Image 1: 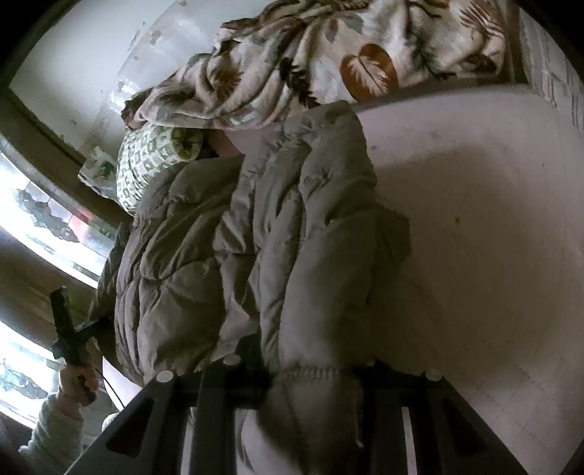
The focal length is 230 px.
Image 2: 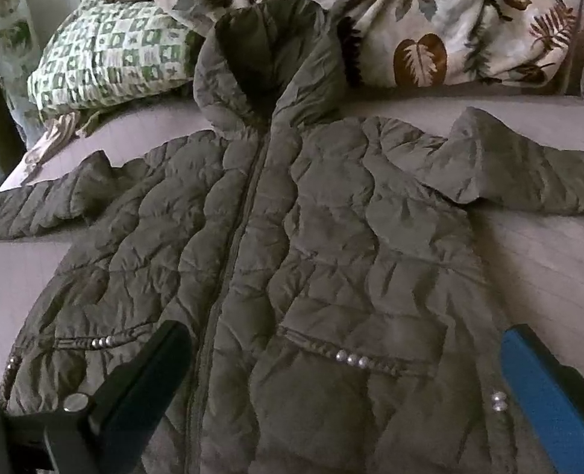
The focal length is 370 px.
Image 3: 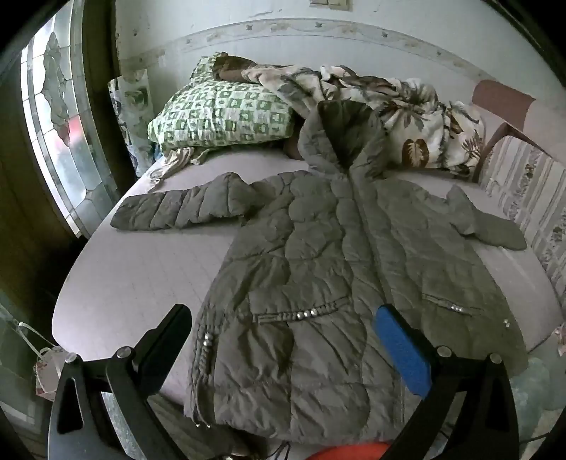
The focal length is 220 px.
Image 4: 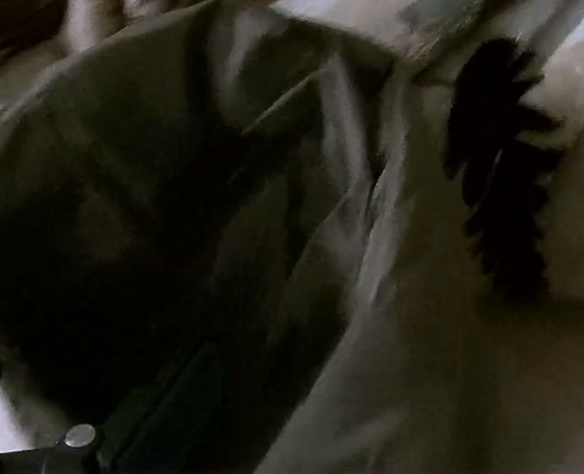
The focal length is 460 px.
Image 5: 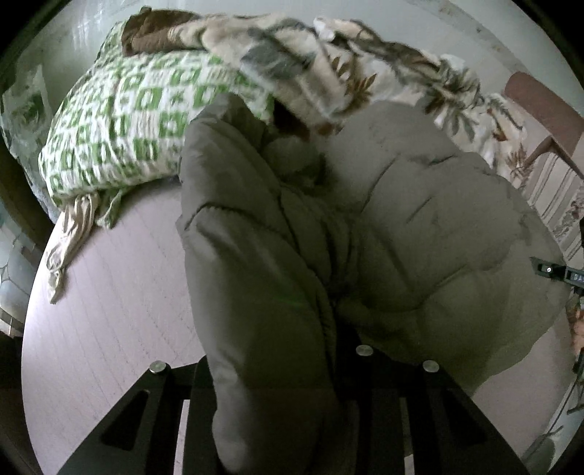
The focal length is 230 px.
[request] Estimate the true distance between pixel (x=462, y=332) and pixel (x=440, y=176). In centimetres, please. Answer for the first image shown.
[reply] roughly 18.2 centimetres
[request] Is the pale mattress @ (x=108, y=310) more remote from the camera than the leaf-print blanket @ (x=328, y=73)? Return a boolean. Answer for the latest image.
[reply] false
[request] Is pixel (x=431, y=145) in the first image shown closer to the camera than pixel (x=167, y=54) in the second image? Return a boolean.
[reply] true
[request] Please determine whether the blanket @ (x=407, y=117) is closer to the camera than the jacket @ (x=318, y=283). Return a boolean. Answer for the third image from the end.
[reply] false
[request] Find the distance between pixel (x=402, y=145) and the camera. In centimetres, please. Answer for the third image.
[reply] roughly 63.2 centimetres
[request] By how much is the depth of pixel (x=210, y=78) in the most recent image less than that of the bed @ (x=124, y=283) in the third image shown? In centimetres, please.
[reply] 11.6 centimetres
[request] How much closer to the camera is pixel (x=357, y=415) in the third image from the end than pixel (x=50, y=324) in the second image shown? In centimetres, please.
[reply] 18.4 centimetres
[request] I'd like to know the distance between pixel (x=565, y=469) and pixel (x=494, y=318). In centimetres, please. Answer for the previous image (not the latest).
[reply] roughly 10.3 centimetres
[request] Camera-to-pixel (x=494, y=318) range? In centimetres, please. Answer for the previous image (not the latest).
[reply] roughly 25.1 centimetres
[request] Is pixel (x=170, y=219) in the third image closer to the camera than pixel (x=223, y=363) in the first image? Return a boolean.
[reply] false
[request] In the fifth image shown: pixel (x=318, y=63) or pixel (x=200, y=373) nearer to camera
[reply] pixel (x=200, y=373)
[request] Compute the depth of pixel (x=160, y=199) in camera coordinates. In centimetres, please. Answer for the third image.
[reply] roughly 51.0 centimetres
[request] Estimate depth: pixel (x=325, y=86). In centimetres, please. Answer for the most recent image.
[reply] roughly 28.7 centimetres
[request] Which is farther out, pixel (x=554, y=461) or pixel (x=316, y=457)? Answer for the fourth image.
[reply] pixel (x=554, y=461)
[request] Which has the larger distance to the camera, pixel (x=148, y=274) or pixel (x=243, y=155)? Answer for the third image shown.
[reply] pixel (x=243, y=155)
